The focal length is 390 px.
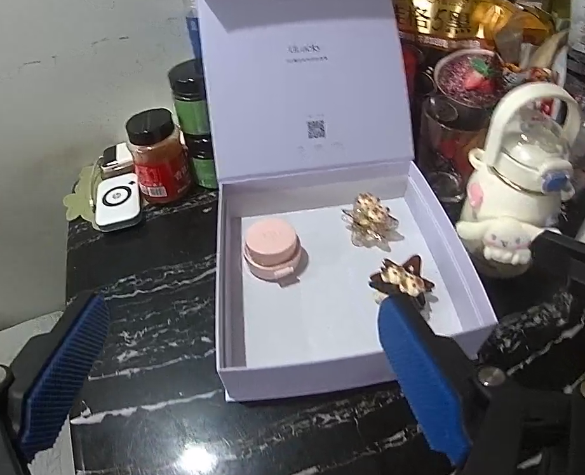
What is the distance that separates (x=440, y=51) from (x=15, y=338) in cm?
90.2

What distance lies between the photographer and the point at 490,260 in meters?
0.34

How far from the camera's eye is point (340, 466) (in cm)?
26.6

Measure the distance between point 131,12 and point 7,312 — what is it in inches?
26.18

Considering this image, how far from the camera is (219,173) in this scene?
16.35 inches

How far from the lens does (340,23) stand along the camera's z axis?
0.38 metres

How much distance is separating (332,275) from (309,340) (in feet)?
0.26

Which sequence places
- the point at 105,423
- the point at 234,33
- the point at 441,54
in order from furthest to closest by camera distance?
the point at 441,54 > the point at 234,33 > the point at 105,423

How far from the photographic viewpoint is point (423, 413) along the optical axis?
0.284 ft

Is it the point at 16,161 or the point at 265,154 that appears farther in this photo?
the point at 16,161

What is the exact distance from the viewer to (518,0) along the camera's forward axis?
1.771ft

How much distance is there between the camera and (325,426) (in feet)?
0.96

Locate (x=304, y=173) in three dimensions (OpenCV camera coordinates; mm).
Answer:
(14, -70, 424)

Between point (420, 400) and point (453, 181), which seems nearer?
point (420, 400)

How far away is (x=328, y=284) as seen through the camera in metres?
0.39

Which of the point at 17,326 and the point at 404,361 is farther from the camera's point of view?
the point at 17,326

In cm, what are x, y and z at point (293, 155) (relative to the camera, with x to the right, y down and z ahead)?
(0.1, -8.9, 41.7)

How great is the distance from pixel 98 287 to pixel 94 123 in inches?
10.52

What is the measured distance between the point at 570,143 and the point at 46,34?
2.061 feet

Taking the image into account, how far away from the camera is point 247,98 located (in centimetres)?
39.6

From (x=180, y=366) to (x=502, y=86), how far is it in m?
0.48

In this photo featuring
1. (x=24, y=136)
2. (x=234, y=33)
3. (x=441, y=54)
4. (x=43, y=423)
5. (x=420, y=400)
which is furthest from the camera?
(x=24, y=136)

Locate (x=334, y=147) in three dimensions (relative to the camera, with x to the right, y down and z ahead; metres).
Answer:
(0.047, -0.097, 0.418)
